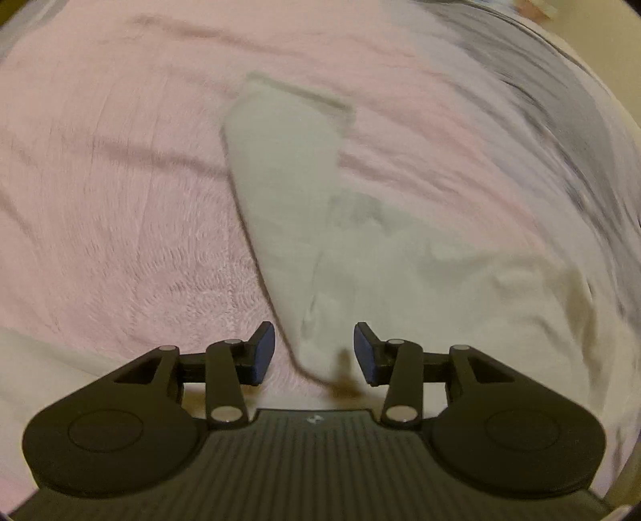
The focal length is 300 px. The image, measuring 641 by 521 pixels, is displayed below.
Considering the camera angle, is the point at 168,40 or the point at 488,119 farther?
the point at 488,119

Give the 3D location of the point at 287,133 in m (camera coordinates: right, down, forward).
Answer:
(-0.026, -0.113, 0.245)

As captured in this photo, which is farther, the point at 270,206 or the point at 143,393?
the point at 270,206

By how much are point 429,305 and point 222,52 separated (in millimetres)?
358

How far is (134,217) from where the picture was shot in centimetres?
18.4

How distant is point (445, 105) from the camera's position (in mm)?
346

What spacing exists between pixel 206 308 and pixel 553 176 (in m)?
0.53

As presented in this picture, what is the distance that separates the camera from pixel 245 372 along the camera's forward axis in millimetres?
91

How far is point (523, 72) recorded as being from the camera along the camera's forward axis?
1.641 ft

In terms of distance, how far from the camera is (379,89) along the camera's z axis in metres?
0.30

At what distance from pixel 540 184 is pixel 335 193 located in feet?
1.11

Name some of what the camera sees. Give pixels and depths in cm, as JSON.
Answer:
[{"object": "grey striped blanket", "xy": [533, 100], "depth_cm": 48.2}, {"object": "cream-white garment", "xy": [440, 288], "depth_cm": 21.7}, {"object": "pink sheet", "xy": [120, 192], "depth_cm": 18.9}]

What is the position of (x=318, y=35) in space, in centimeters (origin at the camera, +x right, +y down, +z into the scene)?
(0.2, -33.9, 35.1)

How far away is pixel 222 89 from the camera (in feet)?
0.84

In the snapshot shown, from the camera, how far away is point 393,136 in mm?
276

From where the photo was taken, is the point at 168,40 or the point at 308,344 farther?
the point at 168,40

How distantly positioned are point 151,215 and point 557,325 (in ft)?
1.27

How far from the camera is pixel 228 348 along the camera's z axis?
3.80 inches
